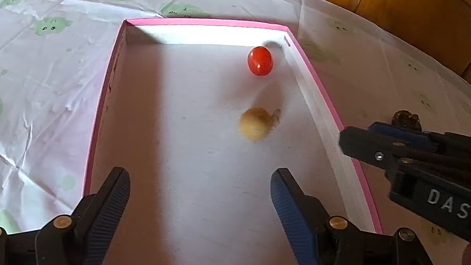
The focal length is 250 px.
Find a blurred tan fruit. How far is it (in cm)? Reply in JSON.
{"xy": [254, 125], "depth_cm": 18.5}
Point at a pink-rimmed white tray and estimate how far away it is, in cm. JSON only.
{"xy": [102, 99], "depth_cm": 18.2}
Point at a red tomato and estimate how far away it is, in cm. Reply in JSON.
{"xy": [260, 61], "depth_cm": 24.0}
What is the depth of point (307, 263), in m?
0.064
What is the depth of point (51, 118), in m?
0.197
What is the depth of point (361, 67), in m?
0.298
